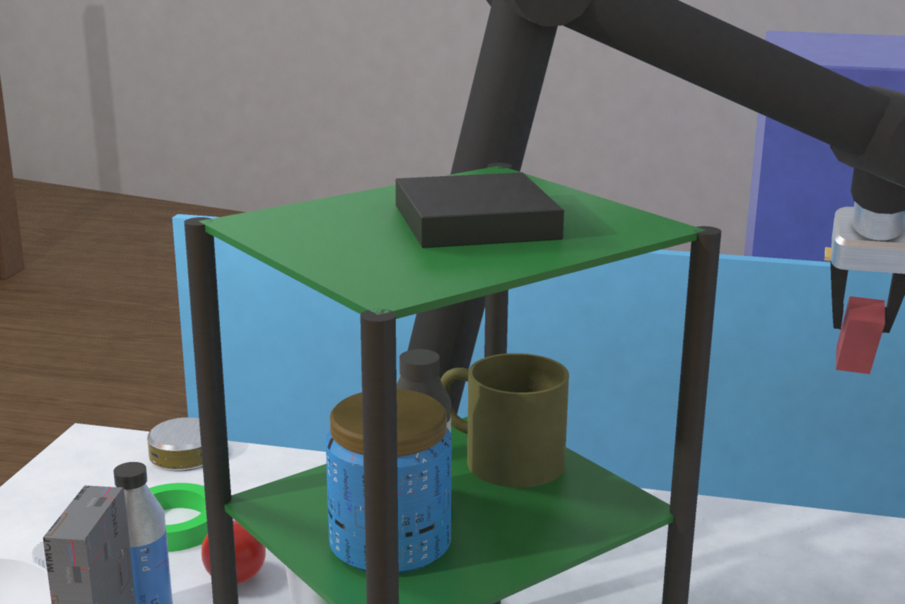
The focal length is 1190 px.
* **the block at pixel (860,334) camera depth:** 1278 mm
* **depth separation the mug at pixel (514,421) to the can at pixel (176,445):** 506 mm
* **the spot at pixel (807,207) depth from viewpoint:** 2262 mm
